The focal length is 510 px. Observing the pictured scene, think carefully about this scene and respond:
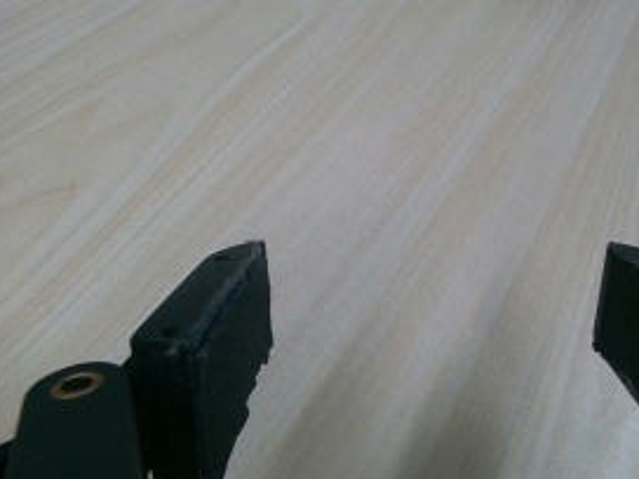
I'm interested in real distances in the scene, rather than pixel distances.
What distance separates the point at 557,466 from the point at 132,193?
5.52 inches

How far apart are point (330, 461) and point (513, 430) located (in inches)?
1.75

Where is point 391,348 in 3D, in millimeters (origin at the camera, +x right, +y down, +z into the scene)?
(19, 29, 131)

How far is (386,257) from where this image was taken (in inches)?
5.79

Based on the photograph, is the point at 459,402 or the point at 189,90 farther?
the point at 189,90

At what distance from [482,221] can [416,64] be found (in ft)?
0.253

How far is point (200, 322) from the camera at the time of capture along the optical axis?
71 mm

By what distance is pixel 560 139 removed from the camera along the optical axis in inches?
6.74

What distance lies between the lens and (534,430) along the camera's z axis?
0.117 m

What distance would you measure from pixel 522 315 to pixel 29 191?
15.0 centimetres

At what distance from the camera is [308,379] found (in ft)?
0.420

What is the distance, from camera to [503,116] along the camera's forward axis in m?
0.178

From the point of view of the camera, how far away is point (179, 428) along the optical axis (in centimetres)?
6.9

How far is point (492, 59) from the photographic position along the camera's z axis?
19.7 cm

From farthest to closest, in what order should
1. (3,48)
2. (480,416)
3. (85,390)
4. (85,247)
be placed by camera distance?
(3,48)
(85,247)
(480,416)
(85,390)

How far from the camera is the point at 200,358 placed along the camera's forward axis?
0.225 feet

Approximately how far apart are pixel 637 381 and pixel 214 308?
0.070 meters

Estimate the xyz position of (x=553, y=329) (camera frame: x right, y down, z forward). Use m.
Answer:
(0.064, 0.025, 0.132)

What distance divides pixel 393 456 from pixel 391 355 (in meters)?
0.025

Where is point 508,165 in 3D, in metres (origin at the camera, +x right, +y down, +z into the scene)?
(0.064, -0.025, 0.165)

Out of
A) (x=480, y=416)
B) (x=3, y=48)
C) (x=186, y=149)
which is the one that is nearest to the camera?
(x=480, y=416)

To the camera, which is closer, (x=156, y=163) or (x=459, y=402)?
(x=459, y=402)

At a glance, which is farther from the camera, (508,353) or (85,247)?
(85,247)
